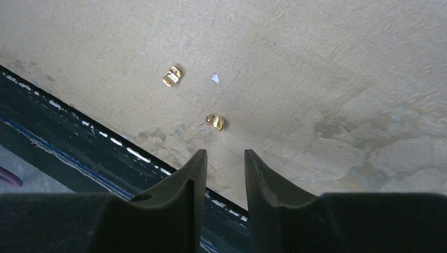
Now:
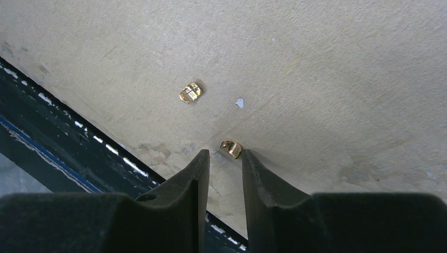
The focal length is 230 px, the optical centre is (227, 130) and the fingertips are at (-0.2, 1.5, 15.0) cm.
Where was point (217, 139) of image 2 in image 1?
[202, 116]
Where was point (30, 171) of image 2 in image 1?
[51, 173]
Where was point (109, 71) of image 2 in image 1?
[104, 70]
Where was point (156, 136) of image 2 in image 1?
[152, 123]
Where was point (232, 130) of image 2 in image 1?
[214, 105]
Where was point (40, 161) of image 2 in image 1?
[58, 162]
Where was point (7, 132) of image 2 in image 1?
[28, 140]
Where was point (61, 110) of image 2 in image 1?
[69, 113]
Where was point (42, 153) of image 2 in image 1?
[59, 154]
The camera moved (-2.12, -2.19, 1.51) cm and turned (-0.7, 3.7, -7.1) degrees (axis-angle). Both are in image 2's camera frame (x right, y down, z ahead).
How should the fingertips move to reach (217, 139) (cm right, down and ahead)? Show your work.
In image 1: (202, 116)
Lens distortion: small
Corrected for the turn = (202, 116) rotated by (0.7, -3.7, 7.1) degrees = (189, 109)
Shift in y = 109 - 139 = -30 px
Pixels from centre = 109 - 130 = -21 px
Depth = (focal length * move down - pixels from centre * move ahead) / shift = (230 * (-2.19) - (-21) * 1.51) / (-30) = (-503.7 - (-31.71)) / (-30) = -471.99 / (-30) = 15.7 cm
Right of the camera = (x - centre x) * depth / focal length = (217 - 227) * 15.7 / 230 = -0.7 cm
Down from the camera = (y - centre y) * depth / focal length = (139 - 130) * 15.7 / 230 = 0.6 cm
From the fingertips = (right, down, depth) - fingertips = (-0.7, 0.6, 15.7) - (-0.2, 1.5, 15.0) = (-0.5, -0.9, 0.7) cm
Between the fingers? maybe
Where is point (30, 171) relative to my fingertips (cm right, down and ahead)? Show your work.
In image 1: (51, 173)
Lens distortion: small
Corrected for the turn = (51, 173) rotated by (0.7, -3.7, 7.1) degrees = (22, 148)
Shift in y = 148 - 171 = -23 px
Pixels from centre = 148 - 130 = 18 px
Depth = (focal length * move down - pixels from centre * move ahead) / shift = (230 * (-2.19) - 18 * 1.51) / (-23) = (-503.7 - 27.18) / (-23) = -530.88 / (-23) = 23.1 cm
Right of the camera ~ -20.2 cm
Down from the camera ~ 4.2 cm
From the fingertips = (right, down, depth) - fingertips = (-20.2, 4.2, 23.1) - (-0.2, 1.5, 15.0) = (-20.0, 2.7, 8.1) cm
Between the fingers? no
